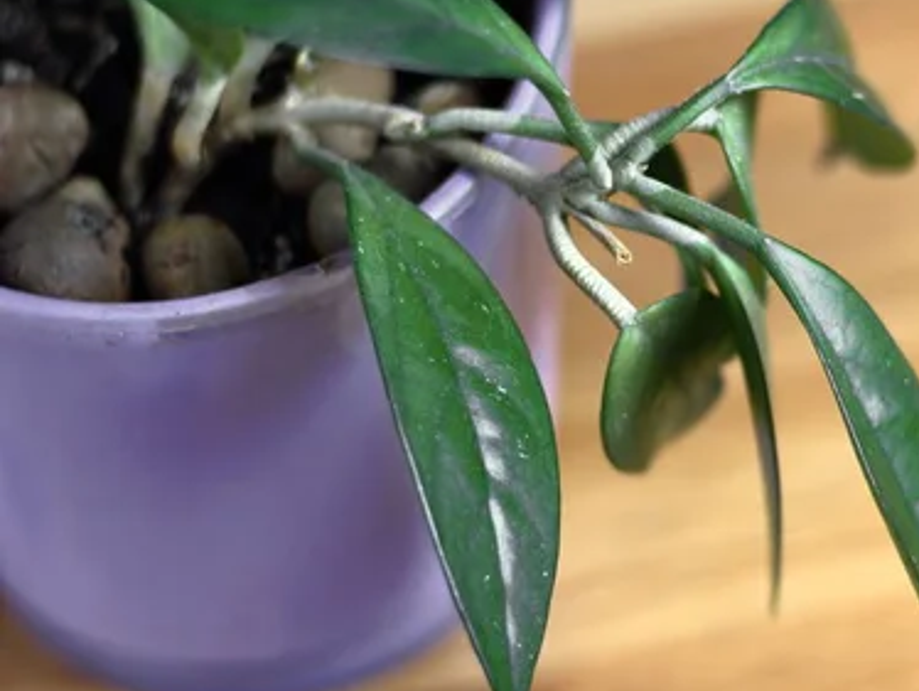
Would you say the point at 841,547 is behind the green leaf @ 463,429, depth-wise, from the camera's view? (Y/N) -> Y
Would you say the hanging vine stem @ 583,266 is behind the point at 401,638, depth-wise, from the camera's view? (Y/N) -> N
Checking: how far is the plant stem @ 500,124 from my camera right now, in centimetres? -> Approximately 34.2 centimetres
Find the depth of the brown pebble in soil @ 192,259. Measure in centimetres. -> Approximately 35.3 centimetres
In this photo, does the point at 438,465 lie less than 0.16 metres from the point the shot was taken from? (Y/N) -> N
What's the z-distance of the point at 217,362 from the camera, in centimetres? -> Approximately 33.8 centimetres
